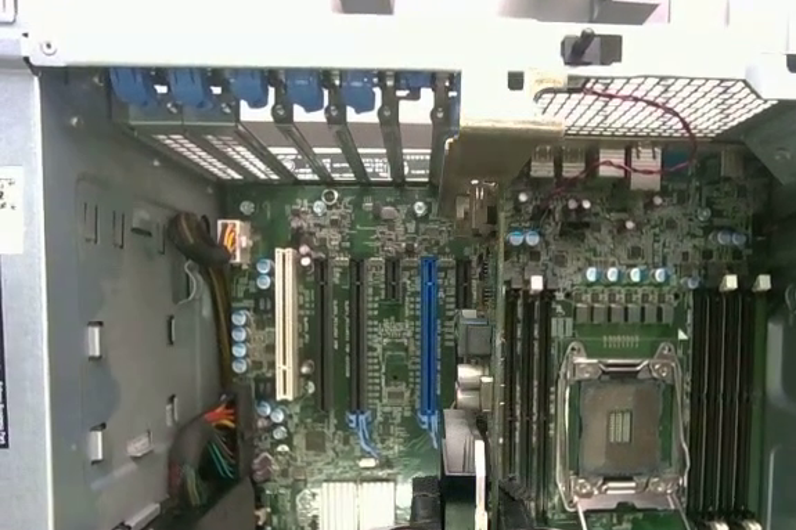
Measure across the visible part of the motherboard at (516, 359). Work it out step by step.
Actual span ~ 31.6 cm
Edges: (231, 352), (760, 365)
Span in the image = sqrt((760 - 231)**2 + (365 - 352)**2) = 529 px
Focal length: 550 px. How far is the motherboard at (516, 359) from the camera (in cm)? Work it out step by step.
Depth = focal length * actual span / span in the image = 550 * 31.6 / 529 = 32.9 cm
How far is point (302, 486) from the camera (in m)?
0.32
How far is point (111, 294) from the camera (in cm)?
21.0
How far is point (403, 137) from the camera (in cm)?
23.1
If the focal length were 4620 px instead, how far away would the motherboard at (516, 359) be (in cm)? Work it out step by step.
Depth = focal length * actual span / span in the image = 4620 * 31.6 / 529 = 276.0 cm
